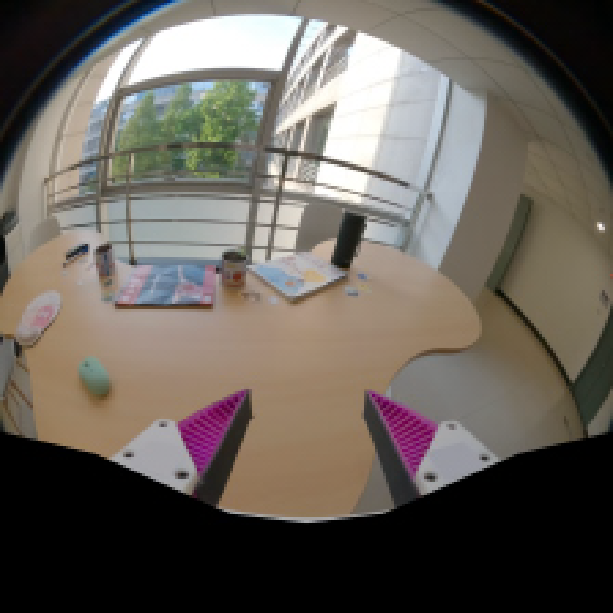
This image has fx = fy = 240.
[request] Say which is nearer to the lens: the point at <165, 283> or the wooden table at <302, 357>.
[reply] Comparing the point at <165, 283> and the wooden table at <302, 357>, the smaller distance from the camera belongs to the wooden table.
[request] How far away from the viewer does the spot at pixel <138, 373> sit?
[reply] From the viewpoint of this photo, the spot at pixel <138, 373> is 34.9 centimetres away.
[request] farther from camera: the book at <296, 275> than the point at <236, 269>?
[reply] Yes
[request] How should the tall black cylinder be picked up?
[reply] Grip it gently around its sides and keep it upright so it doesn't tip over.
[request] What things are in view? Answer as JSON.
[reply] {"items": ["table", "computer mouse", "mouse pad", "magazines", "cans", "black cylinder", "railing", "window", "gripper fingers"]}
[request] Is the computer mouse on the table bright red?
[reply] No, it's pale green.
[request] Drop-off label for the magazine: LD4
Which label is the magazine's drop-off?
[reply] LD4
